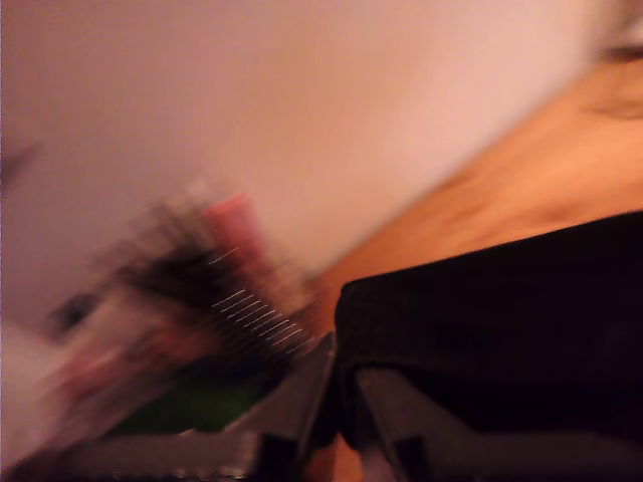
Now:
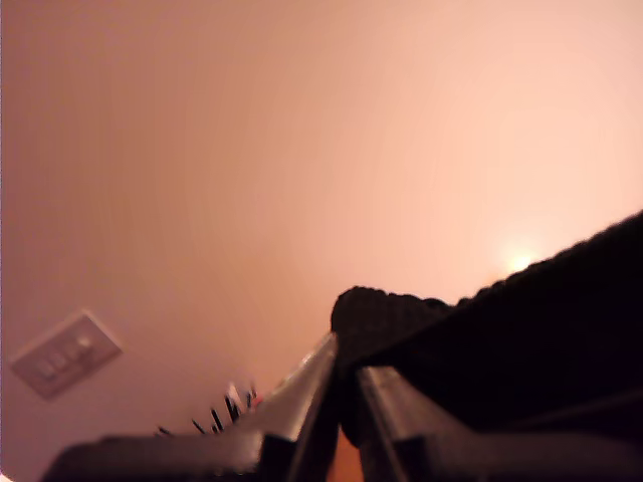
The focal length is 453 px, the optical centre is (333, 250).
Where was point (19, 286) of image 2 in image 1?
out of view
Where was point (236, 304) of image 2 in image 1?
[164, 81]
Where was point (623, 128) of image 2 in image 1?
out of view
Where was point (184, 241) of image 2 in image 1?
out of view
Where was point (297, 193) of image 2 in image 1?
out of view
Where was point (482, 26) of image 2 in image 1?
out of view
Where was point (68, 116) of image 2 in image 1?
out of view
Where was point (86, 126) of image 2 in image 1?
out of view
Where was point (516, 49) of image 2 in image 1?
out of view
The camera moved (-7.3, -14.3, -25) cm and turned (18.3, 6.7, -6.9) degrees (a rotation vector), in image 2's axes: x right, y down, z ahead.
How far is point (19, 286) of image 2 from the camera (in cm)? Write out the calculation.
In image 1: out of view, so can't triangulate
Depth by eye: about 69.5 cm
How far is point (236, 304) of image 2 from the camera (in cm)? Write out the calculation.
In image 1: (164, 81)
Lens distortion: small
Without the rotation = (164, 81) rotated by (-18.3, -6.7, 6.9) degrees = (128, 207)
Shift in x = 128 - 236 = -108 px
Pixels from centre = 128 - 333 = -205 px
Depth = (focal length * move right - pixels from centre * move ahead) / shift = (453 * (-7.3) - (-205) * (-25)) / (-108) = (-3306.9 - 5125) / (-108) = -8431.9 / (-108) = 78.1 cm
